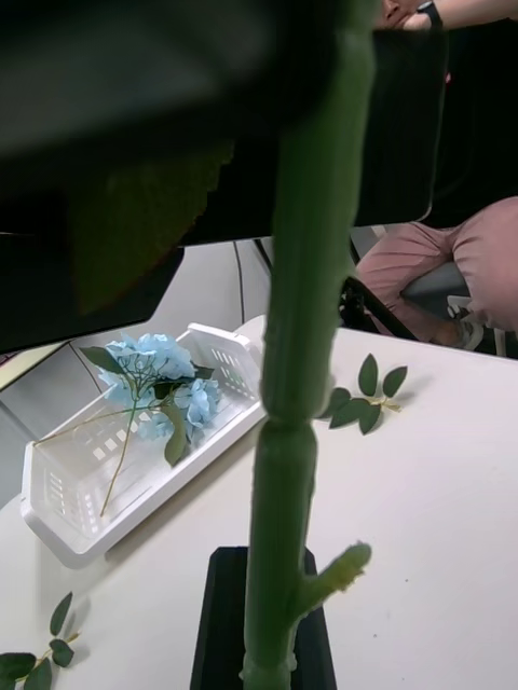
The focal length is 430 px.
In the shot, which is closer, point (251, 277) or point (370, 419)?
point (370, 419)

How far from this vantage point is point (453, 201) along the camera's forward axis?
1.282 metres

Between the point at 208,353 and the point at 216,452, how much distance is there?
0.808 ft

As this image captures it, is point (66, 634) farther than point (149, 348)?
No

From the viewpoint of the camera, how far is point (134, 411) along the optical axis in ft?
2.329

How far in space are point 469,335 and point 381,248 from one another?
1.757 ft

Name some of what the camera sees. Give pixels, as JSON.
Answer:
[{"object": "red flower", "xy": [302, 356]}]

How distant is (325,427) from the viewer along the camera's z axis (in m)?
0.549

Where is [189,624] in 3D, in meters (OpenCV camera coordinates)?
(-0.062, 0.268, 0.404)

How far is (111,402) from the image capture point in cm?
77.1

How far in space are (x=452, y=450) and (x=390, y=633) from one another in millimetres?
181

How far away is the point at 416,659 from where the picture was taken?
28.9 cm

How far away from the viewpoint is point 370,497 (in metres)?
0.421

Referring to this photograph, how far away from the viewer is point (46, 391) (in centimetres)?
215.3

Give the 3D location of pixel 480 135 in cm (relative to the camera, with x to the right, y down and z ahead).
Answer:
(63.2, -58.9, 116.8)

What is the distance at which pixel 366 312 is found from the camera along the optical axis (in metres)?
1.098

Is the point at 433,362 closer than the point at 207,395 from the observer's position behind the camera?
Yes

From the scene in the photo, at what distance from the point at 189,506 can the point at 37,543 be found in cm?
30.5
